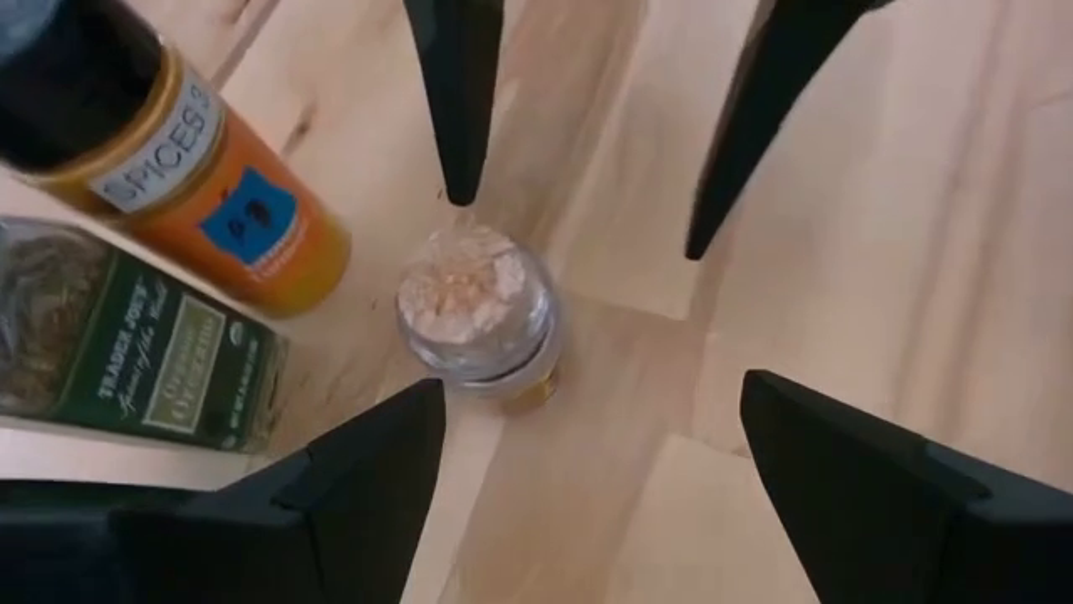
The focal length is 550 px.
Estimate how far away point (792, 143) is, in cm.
19.8
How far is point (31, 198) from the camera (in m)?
0.23
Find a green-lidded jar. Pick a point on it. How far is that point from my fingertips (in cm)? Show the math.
Where the fingertips would meet: at (591, 403), depth ≈ 11.0 cm
Green-lidded jar: at (131, 359), depth ≈ 13.1 cm
Ahead = object depth - fingertip depth = 13.1 - 11.0 = 2.1 cm
Right of the fingertips ≈ -11.0 cm
Down from the fingertips ≈ -0.6 cm
Straight-line distance = sqrt(ahead^2 + right^2 + down^2) = sqrt(2.1^2 + (-11.0)^2 + (-0.6)^2) = 11.2 cm
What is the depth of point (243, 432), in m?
0.17
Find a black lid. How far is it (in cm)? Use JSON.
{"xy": [79, 47], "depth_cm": 10.6}
